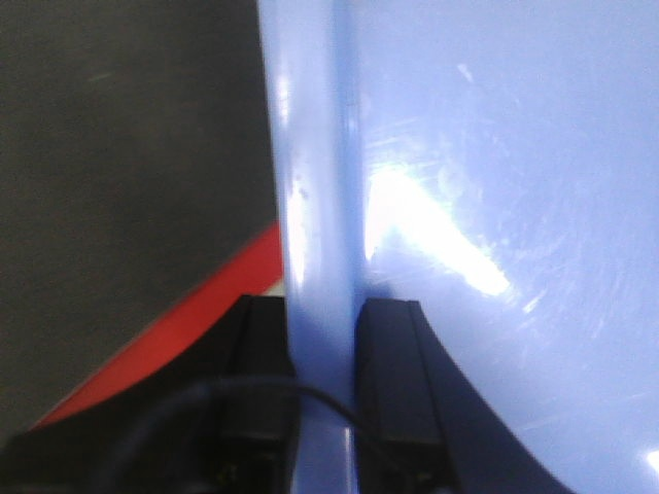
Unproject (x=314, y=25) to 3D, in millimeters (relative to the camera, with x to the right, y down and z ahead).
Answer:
(-1, -38, 96)

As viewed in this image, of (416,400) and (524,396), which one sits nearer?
(416,400)

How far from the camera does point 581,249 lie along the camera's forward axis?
137mm

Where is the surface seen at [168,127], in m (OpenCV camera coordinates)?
(-0.088, -0.058, 0.302)

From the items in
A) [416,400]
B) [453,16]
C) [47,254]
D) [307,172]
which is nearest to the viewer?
[416,400]

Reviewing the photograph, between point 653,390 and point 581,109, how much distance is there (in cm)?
8.1

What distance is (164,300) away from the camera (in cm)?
29.1

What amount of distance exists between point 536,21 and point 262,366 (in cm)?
10.5

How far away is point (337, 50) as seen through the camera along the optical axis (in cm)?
10.4

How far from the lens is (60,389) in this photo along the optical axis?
0.946 feet

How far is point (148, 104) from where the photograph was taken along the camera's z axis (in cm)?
30.0

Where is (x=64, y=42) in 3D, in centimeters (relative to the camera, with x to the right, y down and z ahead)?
(-15.0, -10.8, 30.5)

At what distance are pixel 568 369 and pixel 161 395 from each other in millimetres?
116

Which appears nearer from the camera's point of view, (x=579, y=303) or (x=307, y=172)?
(x=307, y=172)

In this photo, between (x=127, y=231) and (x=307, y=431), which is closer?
(x=307, y=431)

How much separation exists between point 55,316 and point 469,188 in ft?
0.85

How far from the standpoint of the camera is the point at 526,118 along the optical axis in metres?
0.13

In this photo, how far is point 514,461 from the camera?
0.211ft

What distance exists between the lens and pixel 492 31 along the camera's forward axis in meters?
0.13

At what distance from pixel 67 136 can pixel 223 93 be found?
0.10 meters

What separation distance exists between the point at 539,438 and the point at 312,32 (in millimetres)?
126

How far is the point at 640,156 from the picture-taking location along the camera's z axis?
0.13 meters

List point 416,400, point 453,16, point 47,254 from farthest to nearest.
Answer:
point 47,254 → point 453,16 → point 416,400
